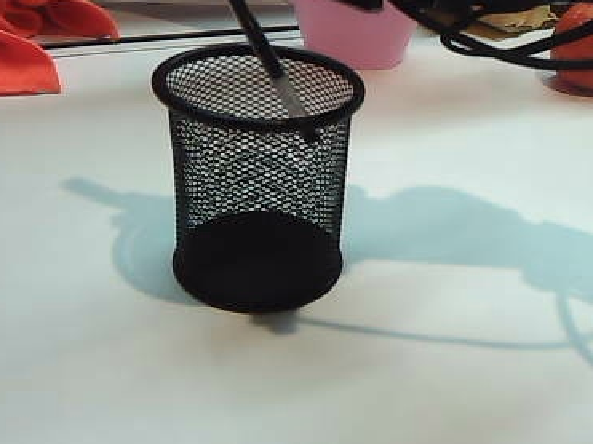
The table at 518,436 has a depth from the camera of 29 centimeters.
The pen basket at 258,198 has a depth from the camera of 31 centimeters.
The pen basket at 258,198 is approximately 8 centimeters in width.
